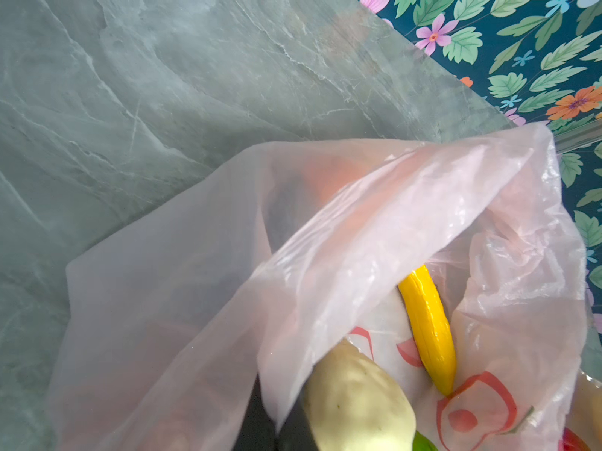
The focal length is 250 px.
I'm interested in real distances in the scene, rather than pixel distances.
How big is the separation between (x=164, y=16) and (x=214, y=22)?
0.04m

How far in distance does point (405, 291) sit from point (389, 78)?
0.835ft

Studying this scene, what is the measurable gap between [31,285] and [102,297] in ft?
0.10

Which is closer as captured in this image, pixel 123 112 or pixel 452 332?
pixel 123 112

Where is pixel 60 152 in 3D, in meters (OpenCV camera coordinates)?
(-0.135, -0.039, 0.129)

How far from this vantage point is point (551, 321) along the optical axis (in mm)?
213

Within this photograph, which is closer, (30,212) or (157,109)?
(30,212)

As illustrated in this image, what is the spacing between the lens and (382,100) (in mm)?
318

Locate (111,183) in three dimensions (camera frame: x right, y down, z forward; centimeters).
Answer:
(-11.3, -2.3, 14.0)

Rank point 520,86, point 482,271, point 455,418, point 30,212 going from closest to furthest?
point 30,212 < point 455,418 < point 482,271 < point 520,86

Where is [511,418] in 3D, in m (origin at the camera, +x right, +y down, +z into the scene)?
(0.147, 0.127, 0.191)

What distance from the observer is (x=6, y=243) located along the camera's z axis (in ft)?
0.36

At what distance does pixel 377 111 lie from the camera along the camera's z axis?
1.005 feet

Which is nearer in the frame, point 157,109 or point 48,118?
point 48,118

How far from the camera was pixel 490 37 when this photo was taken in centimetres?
43.5

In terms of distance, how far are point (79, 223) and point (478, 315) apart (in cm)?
30.7

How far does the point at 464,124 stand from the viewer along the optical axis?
0.43 m

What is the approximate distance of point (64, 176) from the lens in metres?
0.13

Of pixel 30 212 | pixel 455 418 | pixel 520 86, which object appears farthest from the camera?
pixel 520 86

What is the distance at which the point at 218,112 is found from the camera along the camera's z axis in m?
0.19

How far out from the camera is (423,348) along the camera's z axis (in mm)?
239

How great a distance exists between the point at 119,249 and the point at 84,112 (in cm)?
8.1
